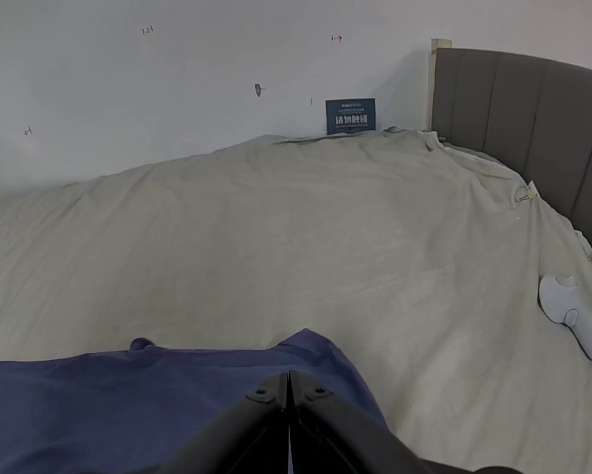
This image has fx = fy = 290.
Q1. Tell me the distance between the camera and the surface at (312, 73). Answer in a sentence.
A1. It's about 870 millimeters away.

Q2. Roughly how far is the surface at (98, 97) from the surface at (503, 105) in the actual scene? Tell me briefly.
A2. Estimated: 1226 millimeters.

Q3. How far away does the surface at (503, 105) sit from the point where this was shot? Tell me briefly.
A3. 503 millimeters.

